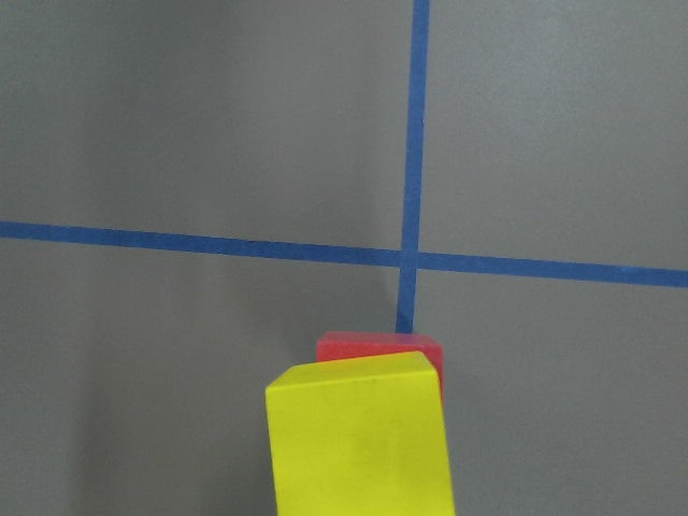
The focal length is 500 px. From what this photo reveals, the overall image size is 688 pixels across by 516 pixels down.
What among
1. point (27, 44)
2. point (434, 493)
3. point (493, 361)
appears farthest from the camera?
point (27, 44)

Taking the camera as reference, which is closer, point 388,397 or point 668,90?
point 388,397

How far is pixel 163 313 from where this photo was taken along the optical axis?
30.2cm

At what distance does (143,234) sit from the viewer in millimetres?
305

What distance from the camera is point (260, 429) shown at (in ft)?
0.970

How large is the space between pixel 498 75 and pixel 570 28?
52mm

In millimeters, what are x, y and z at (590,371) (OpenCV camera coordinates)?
(143, 64, 288)

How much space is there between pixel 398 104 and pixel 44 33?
0.752 ft

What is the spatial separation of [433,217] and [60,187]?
0.756ft

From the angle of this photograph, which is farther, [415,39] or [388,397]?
[415,39]

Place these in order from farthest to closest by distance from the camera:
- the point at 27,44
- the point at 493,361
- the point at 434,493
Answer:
1. the point at 27,44
2. the point at 493,361
3. the point at 434,493

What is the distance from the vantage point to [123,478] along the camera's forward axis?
0.977 ft

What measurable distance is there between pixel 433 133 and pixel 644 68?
131 mm

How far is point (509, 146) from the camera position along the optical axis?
0.298 meters

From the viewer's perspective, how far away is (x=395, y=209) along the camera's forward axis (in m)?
0.299

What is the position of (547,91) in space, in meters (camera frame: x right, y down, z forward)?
(0.122, -0.101, 0.298)

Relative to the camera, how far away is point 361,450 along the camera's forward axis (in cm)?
15.6

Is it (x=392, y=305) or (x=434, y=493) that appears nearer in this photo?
(x=434, y=493)

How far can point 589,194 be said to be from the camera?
294mm

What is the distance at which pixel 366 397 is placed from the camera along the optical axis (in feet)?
0.516

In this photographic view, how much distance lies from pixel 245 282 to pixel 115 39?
0.174m

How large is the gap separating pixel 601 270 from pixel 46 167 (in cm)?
34.2

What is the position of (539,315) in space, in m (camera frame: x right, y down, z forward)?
(0.114, 0.032, 0.292)
